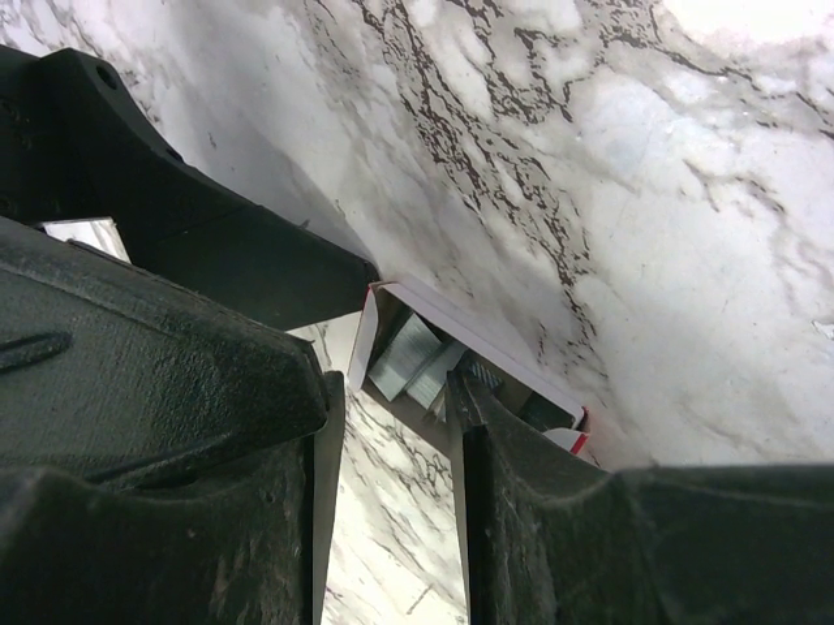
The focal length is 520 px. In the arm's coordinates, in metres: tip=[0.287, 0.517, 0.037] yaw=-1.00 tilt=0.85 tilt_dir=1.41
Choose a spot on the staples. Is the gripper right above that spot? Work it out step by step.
Staples: pixel (407, 354)
Going straight down, the gripper lands at: (422, 363)
Error right in the picture: about -0.005 m
Error up in the picture: about 0.001 m
Picture right, in the arm's axes = (cos(yaw), sin(yaw)) = (cos(-1.00), sin(-1.00)) = (0.540, -0.841)
Picture up, in the arm's axes = (-sin(yaw), cos(yaw)) = (0.841, 0.540)
Move = error right * picture right + error up * picture up = -0.005 * (0.540, -0.841) + 0.001 * (0.841, 0.540) = (-0.002, 0.005) m
Target = tip + move = (0.287, 0.517) + (-0.002, 0.005) = (0.285, 0.522) m
Distance to move = sqrt((-0.002)^2 + 0.005^2) = 0.005 m
Lined up (within 0.02 m)? 0.005 < 0.02, so yes
